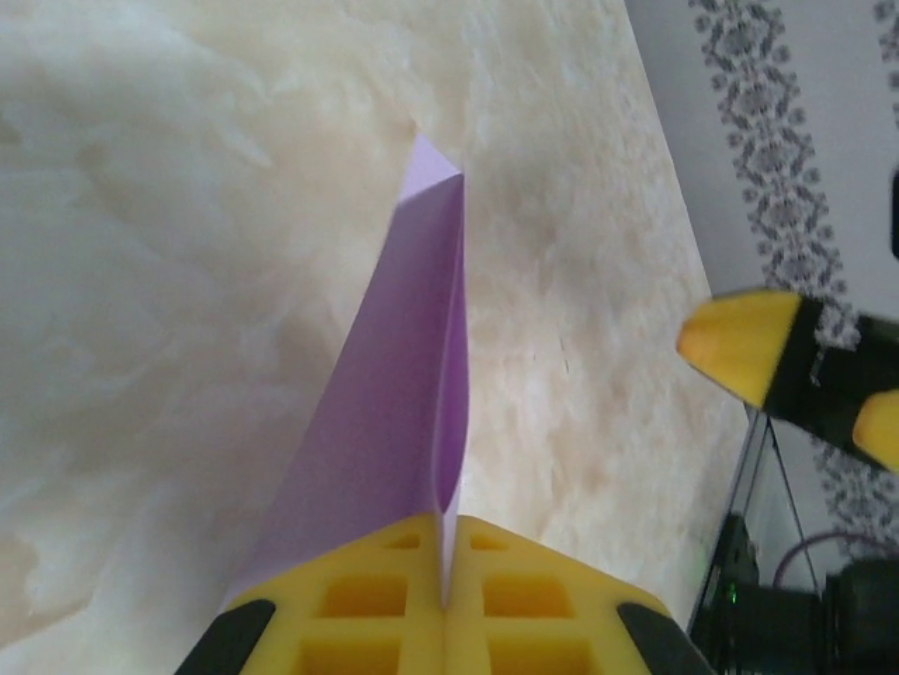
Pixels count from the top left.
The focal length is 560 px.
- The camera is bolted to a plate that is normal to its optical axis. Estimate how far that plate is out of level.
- 50 degrees
